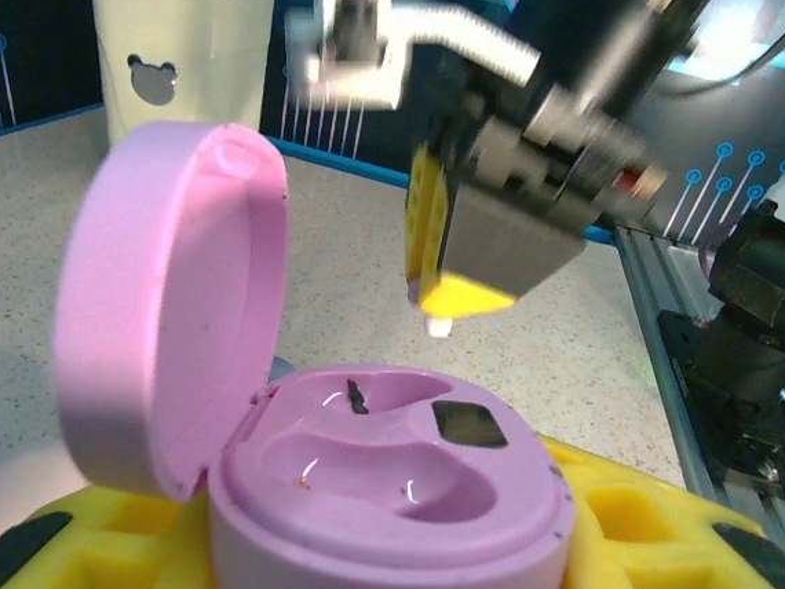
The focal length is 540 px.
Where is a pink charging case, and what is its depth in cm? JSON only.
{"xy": [358, 480], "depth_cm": 6.2}
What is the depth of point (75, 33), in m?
0.698
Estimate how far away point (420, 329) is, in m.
0.430
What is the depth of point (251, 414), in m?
0.071
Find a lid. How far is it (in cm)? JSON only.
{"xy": [214, 284], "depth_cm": 7.2}
